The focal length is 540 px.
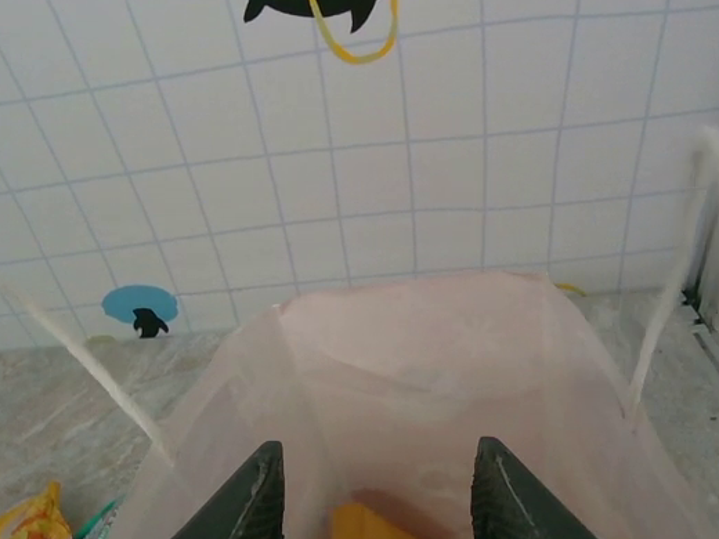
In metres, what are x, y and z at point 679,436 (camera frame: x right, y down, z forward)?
(0.259, 0.135, 0.430)

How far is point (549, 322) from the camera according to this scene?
0.695 ft

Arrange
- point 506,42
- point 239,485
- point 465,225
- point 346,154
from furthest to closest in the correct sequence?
point 465,225 → point 346,154 → point 506,42 → point 239,485

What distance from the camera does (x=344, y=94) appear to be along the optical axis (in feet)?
1.583

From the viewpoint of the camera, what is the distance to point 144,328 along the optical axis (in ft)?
2.143

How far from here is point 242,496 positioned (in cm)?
7.2

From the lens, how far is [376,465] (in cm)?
27.3

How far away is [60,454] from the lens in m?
0.510

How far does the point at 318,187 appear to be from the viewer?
0.537 m

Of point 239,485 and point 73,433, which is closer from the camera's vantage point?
point 239,485

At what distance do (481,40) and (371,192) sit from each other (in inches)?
6.77

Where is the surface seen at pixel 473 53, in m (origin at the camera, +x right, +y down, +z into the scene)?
(0.097, -0.184, 0.458)

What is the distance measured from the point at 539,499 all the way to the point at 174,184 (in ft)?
1.727

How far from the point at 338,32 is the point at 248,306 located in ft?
1.050

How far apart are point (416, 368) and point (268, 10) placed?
346 mm

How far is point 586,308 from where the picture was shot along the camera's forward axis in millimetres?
565

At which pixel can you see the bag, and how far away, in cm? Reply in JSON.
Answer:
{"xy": [405, 353], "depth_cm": 22.9}

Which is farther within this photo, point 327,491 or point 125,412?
point 125,412
